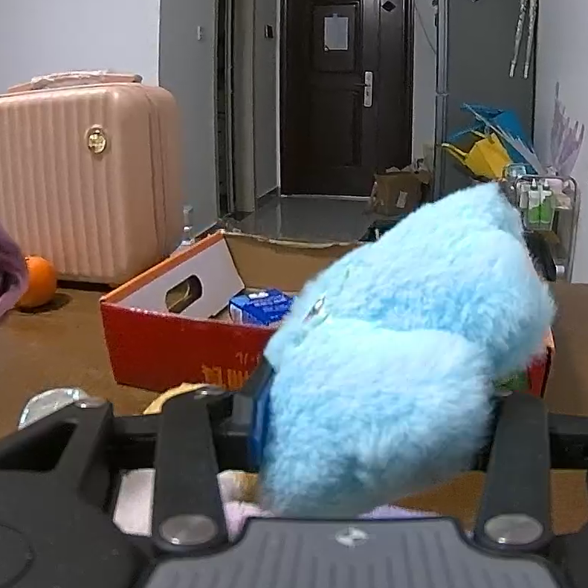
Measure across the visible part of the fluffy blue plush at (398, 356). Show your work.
Physical size ≈ 5.8 cm
Endpoints: (269, 410), (549, 295)
Apparent size = sqrt((549 - 269)^2 + (410 - 295)^2) = 303 px
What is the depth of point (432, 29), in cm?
460.3
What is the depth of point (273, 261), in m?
0.60
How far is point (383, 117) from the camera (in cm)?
487.7
